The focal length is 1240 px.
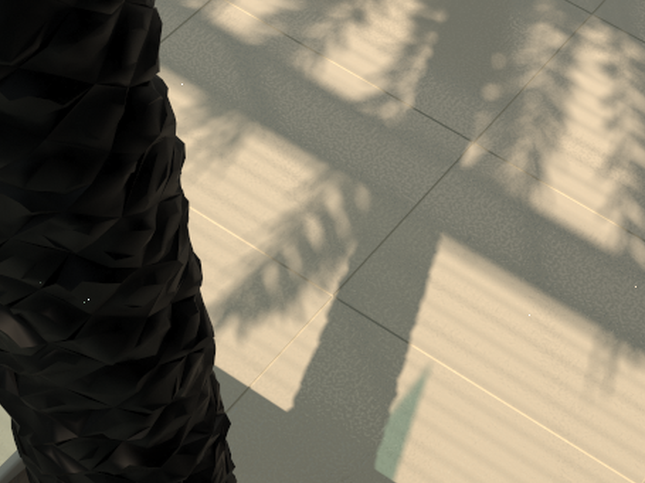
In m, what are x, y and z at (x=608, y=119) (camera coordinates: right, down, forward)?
(1.02, -0.43, 4.44)

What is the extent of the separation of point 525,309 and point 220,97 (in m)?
1.33

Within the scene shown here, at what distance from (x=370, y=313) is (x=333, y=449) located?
501mm

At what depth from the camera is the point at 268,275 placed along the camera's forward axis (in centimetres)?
400

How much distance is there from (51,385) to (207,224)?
2.74 m

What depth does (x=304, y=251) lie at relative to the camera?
4.06 metres

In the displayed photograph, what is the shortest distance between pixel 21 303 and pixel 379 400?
2.54m

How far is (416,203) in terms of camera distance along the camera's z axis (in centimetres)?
419

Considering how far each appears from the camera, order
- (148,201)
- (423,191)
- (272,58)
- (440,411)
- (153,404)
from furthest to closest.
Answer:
1. (272,58)
2. (423,191)
3. (440,411)
4. (153,404)
5. (148,201)

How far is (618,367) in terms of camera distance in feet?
12.5

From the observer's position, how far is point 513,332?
388 centimetres

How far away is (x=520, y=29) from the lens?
4.71 metres

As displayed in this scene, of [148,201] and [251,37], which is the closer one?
[148,201]

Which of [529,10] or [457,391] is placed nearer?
[457,391]

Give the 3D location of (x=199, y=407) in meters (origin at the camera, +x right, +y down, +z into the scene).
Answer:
(-0.15, 0.21, 1.54)

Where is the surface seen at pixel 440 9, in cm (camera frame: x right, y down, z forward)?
(45, -86, 476)

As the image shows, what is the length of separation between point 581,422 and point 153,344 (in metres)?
2.55

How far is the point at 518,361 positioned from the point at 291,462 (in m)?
0.78

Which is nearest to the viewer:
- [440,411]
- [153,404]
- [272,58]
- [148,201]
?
[148,201]

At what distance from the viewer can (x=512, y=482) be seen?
3552mm

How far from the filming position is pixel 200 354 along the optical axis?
4.85 ft

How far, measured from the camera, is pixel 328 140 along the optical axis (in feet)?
14.3

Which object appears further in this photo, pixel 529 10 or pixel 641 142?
pixel 529 10
